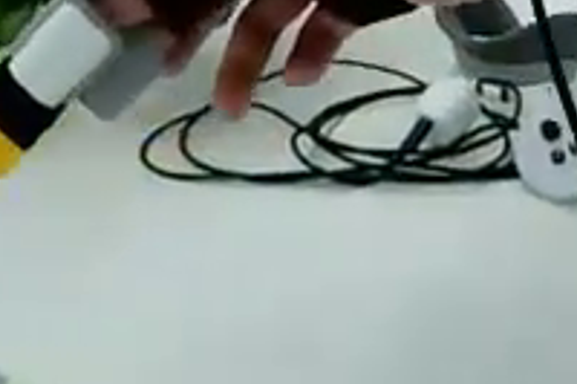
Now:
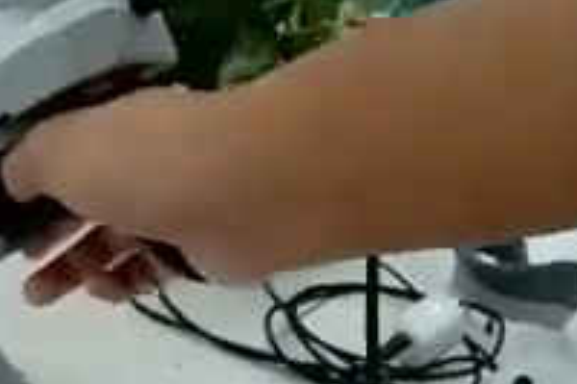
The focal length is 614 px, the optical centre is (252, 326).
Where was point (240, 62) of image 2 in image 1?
out of view
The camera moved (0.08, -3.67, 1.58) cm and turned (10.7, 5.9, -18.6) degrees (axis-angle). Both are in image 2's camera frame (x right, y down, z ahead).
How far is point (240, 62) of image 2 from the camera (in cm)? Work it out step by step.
Match in image 1: out of view, so can't triangulate
Depth by eye ≈ 45.8 cm
